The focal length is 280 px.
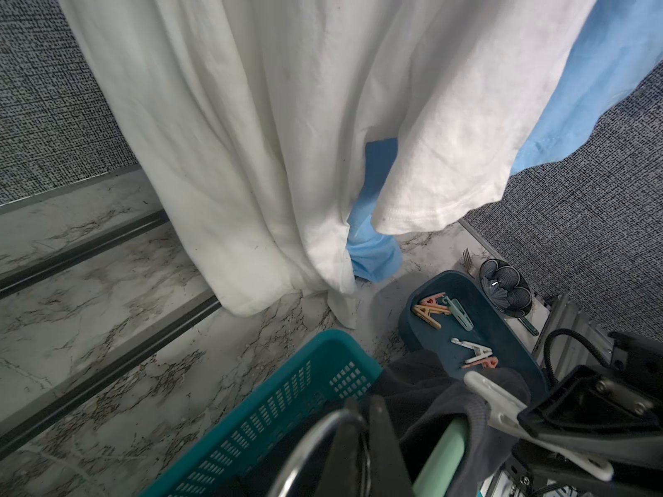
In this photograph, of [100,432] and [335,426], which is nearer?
[335,426]

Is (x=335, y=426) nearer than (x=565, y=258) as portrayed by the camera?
Yes

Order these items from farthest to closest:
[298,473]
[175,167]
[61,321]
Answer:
[61,321] → [175,167] → [298,473]

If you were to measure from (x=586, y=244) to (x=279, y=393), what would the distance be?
2.125 ft

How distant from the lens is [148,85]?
0.255 metres

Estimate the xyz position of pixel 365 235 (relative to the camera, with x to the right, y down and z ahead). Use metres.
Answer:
(0.057, -0.019, 0.438)

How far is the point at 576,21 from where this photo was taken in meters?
0.130

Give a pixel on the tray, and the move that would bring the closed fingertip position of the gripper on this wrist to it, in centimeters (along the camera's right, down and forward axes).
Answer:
[407,334], offset (11.1, 7.3, 32.7)

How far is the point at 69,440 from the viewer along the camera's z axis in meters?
0.320

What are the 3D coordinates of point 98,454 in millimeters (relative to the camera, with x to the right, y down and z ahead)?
(-247, 207, 318)

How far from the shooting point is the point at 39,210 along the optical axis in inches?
16.98

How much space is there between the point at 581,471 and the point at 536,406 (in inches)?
1.21

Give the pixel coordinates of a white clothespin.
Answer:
(494, 397)

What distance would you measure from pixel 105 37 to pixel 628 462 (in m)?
0.411

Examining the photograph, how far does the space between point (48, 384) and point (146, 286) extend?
0.131 metres

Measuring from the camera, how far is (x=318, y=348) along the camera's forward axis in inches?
12.72

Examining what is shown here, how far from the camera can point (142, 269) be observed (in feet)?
1.383

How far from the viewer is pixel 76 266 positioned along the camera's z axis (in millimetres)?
406

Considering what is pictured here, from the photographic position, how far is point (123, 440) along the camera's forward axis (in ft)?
1.075
